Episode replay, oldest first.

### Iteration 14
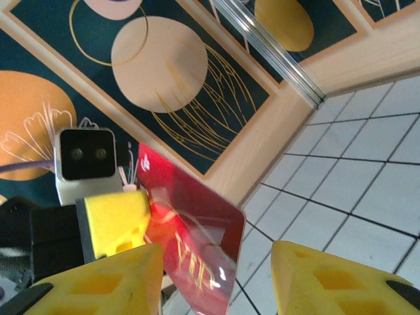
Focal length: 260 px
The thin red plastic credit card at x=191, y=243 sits 11 cm from the camera.
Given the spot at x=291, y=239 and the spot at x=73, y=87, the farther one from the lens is the spot at x=73, y=87.
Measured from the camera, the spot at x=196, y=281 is 11 cm away.

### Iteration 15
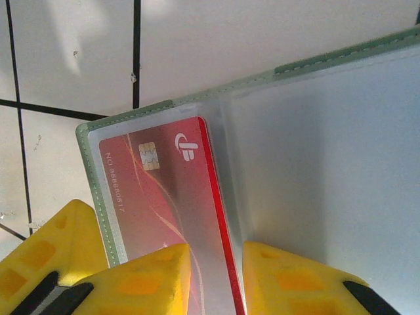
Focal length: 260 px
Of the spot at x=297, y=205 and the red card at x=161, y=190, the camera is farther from the red card at x=161, y=190.
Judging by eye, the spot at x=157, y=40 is 11 cm from the camera.

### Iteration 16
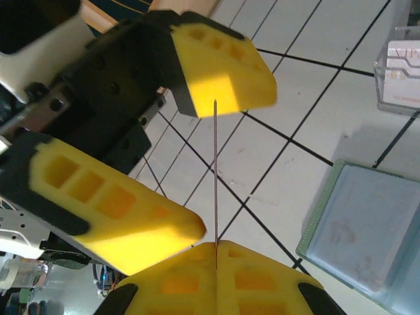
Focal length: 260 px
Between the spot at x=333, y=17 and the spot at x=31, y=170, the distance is 38 cm.
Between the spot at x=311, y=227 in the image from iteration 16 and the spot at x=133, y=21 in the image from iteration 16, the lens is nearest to the spot at x=133, y=21 in the image from iteration 16.
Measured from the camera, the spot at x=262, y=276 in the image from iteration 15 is 7 cm away.
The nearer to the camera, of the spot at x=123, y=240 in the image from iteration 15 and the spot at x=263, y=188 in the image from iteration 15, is the spot at x=263, y=188 in the image from iteration 15.
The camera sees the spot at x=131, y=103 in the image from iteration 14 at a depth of 68 cm.
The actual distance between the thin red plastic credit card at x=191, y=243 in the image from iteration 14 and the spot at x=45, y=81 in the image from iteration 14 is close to 69 cm.
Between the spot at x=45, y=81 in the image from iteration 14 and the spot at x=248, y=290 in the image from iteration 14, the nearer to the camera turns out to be the spot at x=248, y=290 in the image from iteration 14.
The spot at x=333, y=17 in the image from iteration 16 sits 33 cm from the camera.
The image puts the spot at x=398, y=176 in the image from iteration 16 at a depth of 22 cm.
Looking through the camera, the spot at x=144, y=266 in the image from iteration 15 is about 7 cm away.
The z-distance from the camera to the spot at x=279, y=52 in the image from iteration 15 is 9 cm.
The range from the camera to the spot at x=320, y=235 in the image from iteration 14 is 40 cm.
